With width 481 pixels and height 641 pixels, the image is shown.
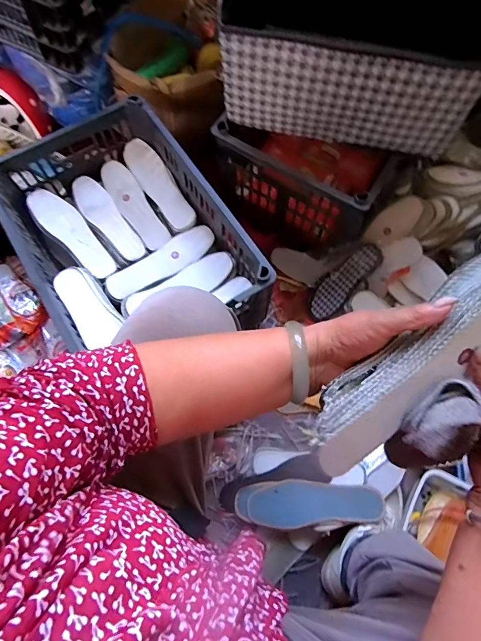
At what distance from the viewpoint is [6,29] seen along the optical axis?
761 millimetres

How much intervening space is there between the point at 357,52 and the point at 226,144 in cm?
27.3

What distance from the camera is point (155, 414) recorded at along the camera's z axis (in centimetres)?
29.3

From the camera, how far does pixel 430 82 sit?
0.562 metres

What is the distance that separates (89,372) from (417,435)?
0.261 metres

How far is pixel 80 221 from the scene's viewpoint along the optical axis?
77.2cm

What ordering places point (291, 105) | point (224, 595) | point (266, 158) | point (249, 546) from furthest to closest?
point (266, 158), point (291, 105), point (249, 546), point (224, 595)

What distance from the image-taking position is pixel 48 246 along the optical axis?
80.1cm

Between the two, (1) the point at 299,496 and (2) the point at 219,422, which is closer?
(2) the point at 219,422

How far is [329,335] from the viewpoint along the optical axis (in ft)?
1.050

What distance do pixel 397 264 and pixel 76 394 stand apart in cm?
69.9

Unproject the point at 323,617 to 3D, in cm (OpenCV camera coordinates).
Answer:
(9.0, 32.3, 40.6)

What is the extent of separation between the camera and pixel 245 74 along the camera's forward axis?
62.0 centimetres

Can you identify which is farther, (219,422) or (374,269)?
(374,269)

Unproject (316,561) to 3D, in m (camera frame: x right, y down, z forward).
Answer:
(0.147, 0.467, 0.726)

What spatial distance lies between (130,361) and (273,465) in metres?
0.573

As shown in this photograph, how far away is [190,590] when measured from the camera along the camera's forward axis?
9.31 inches

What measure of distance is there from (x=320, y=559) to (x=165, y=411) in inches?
24.94

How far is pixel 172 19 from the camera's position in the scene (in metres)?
0.936

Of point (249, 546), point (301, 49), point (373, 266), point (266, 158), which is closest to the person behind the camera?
point (249, 546)

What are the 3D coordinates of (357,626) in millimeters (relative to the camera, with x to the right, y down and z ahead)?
(119, 313, 382)

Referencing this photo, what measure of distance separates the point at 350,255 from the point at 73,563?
0.752 meters

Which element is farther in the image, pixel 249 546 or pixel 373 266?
pixel 373 266
